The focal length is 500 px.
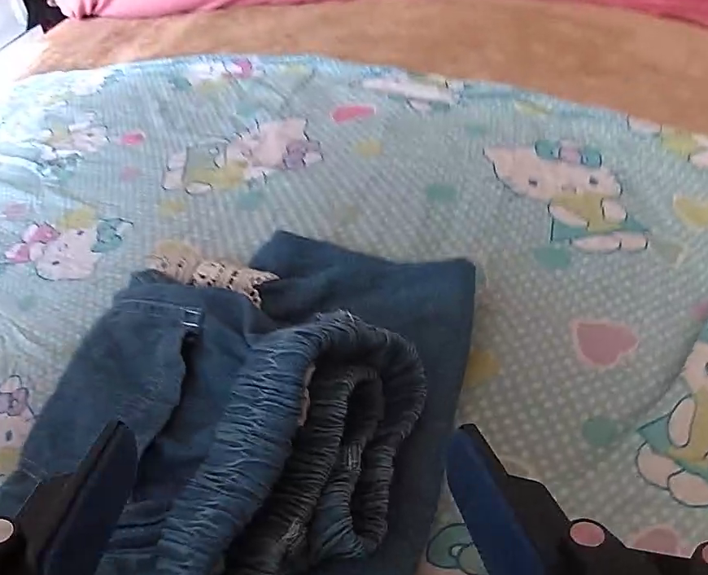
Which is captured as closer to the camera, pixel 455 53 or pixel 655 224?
pixel 655 224

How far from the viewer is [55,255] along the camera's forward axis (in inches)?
13.24

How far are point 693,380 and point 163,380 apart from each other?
0.806 feet

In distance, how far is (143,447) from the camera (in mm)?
174

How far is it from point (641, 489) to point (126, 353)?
23.2 cm

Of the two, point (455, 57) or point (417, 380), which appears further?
point (455, 57)

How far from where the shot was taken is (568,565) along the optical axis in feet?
0.224

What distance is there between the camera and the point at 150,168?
1.280ft

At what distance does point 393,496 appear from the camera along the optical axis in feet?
0.571

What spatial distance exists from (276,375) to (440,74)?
1.171 ft

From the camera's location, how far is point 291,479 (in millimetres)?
154

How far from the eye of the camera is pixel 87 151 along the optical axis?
0.433m

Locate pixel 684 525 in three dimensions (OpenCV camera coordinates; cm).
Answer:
(14.4, 9.7, 16.0)

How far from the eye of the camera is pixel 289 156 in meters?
0.365

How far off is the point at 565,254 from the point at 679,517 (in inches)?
6.25

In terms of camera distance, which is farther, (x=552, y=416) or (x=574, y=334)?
(x=574, y=334)

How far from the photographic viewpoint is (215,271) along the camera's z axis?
25.2 centimetres

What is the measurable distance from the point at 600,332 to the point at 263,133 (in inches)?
11.58

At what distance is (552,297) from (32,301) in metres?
0.337

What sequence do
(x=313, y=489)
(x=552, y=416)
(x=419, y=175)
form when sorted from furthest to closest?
1. (x=419, y=175)
2. (x=552, y=416)
3. (x=313, y=489)

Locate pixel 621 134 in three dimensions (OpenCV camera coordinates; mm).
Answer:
(207, -116, 331)

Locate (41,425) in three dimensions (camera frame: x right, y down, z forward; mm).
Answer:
(-142, 63, 191)

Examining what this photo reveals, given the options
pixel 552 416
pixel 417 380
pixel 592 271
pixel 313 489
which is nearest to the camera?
pixel 313 489
